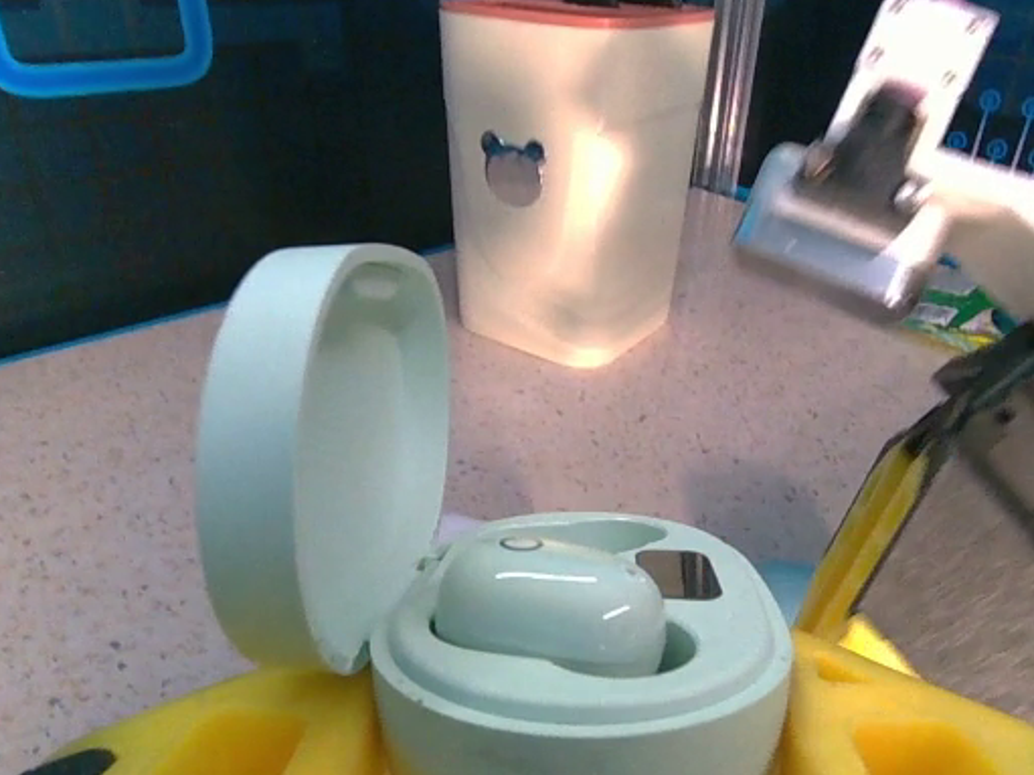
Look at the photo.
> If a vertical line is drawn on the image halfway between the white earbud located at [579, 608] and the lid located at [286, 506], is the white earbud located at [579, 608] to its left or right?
Right.
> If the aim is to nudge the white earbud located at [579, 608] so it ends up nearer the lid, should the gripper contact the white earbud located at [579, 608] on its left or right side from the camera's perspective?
Right.
